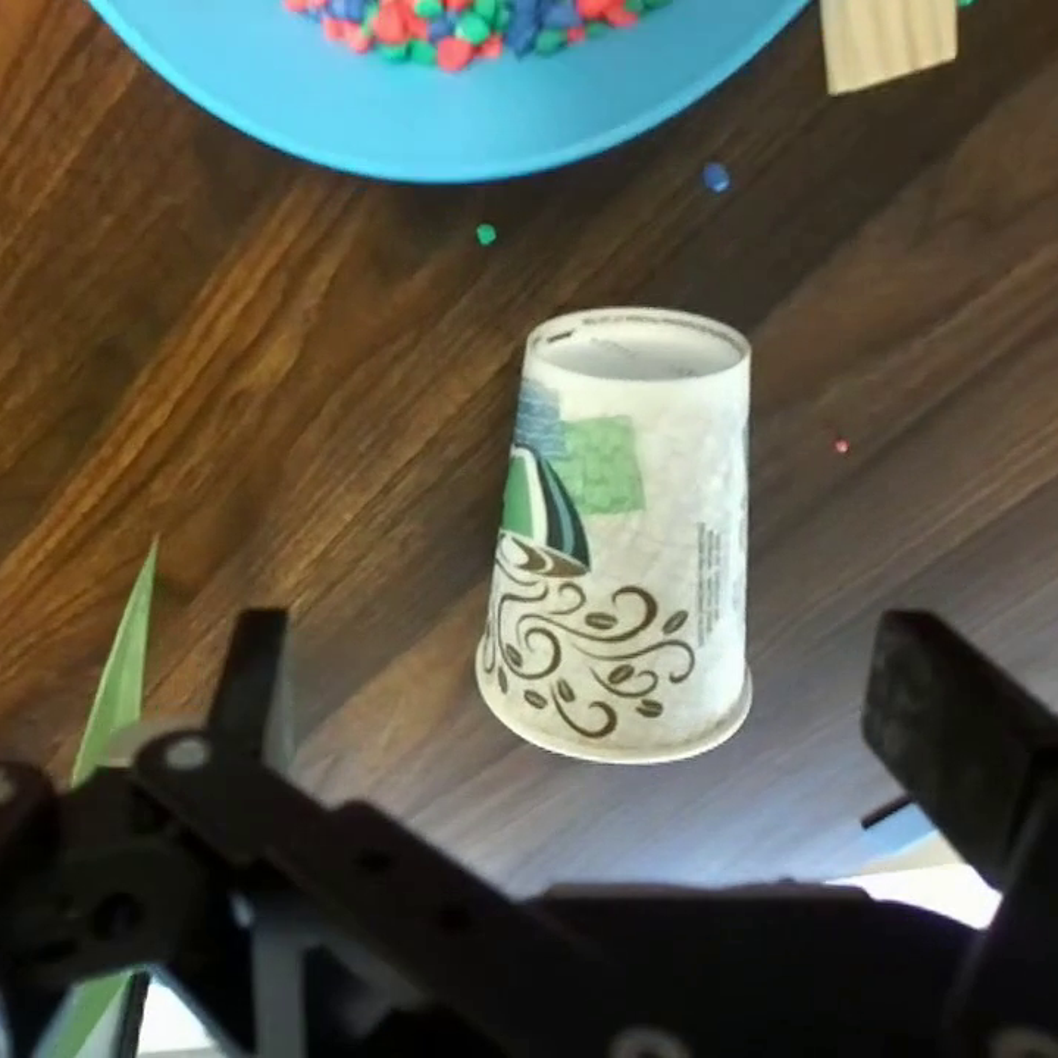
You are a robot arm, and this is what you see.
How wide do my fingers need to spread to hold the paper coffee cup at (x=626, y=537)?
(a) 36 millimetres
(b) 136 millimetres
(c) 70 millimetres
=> (c) 70 millimetres
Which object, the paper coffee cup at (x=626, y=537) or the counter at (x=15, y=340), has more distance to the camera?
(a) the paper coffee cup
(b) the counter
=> (b) the counter
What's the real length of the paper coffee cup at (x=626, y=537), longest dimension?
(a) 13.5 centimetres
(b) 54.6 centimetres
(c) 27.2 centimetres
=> (a) 13.5 centimetres
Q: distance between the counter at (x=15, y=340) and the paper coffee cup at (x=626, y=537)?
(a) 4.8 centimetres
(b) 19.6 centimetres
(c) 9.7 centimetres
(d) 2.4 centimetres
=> (b) 19.6 centimetres
